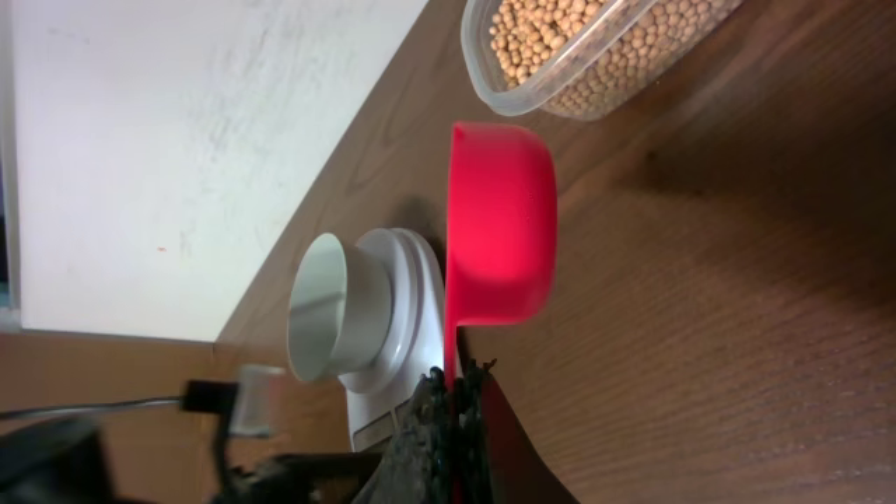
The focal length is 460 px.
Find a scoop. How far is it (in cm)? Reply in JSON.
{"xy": [501, 184], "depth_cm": 10.0}
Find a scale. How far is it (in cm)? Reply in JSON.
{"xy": [381, 385], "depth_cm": 37.1}
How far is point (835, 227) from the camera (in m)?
0.173
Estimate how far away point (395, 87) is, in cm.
52.8
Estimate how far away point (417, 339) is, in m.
0.346
